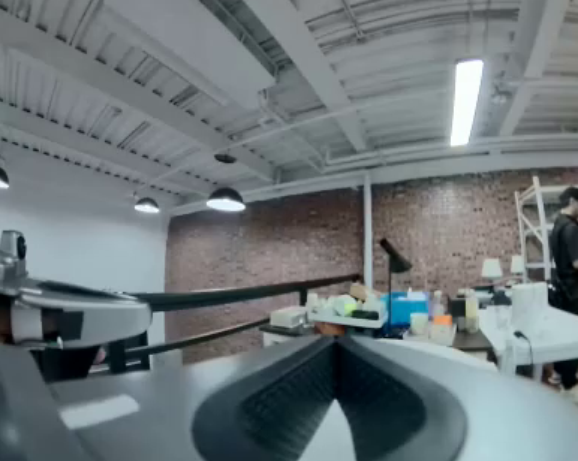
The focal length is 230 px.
depth of the point at [434, 165] (metres):
2.73
closest to lens, the point at [214, 297] or the point at [342, 288]:
point at [214, 297]
the point at [388, 187] → the point at [177, 289] length (metres):
5.55
the point at [132, 184]/the point at [388, 187] farther from lens:
point at [132, 184]
farther target (the point at [177, 289], the point at [446, 51]):
point at [177, 289]
